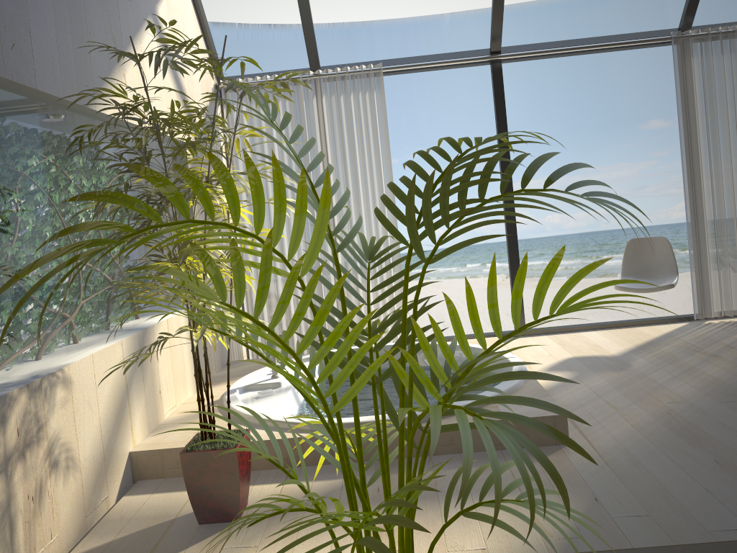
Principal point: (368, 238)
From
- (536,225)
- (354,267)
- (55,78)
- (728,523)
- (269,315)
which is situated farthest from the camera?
(536,225)

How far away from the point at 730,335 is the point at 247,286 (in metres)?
3.31

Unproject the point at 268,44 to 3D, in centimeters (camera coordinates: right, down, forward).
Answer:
(-224, -436, 1432)

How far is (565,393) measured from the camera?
328 centimetres

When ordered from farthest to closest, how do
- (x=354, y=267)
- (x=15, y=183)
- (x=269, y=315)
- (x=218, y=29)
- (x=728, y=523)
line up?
(x=218, y=29)
(x=269, y=315)
(x=15, y=183)
(x=728, y=523)
(x=354, y=267)

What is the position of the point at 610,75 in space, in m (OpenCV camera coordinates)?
(5.41, -3.64, 14.23)

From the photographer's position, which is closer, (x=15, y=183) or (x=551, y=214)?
(x=15, y=183)

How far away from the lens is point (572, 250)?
1465 centimetres

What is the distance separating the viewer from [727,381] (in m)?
3.21

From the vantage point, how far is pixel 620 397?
3.13m

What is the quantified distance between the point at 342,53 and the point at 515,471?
1344cm

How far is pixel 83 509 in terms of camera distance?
225cm

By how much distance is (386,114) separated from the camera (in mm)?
4611

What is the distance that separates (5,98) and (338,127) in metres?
2.79

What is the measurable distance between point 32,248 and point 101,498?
3.20 feet

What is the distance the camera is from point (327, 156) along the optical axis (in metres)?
4.64

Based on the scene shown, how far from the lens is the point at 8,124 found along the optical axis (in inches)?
83.1

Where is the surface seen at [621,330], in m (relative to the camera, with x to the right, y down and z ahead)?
(1.85, 0.67, 4.65)

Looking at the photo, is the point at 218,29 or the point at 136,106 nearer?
the point at 136,106

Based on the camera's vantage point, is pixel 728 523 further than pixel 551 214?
No

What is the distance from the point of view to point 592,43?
466 centimetres

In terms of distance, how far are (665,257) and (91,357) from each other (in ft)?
12.0

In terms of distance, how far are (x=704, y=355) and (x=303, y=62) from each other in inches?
484
